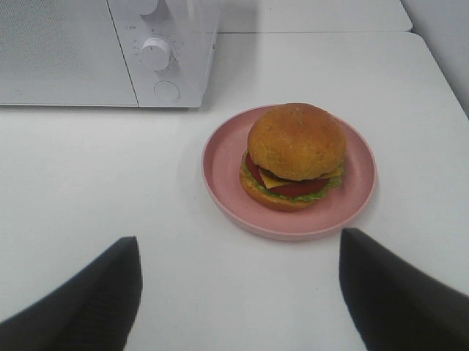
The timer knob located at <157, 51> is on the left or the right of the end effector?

left

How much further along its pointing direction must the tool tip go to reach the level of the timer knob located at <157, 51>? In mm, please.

367

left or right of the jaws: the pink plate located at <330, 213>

right

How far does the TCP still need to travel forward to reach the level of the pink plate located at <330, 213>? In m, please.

0.261

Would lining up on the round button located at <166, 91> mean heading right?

No.

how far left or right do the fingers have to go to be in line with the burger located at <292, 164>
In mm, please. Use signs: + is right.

+62

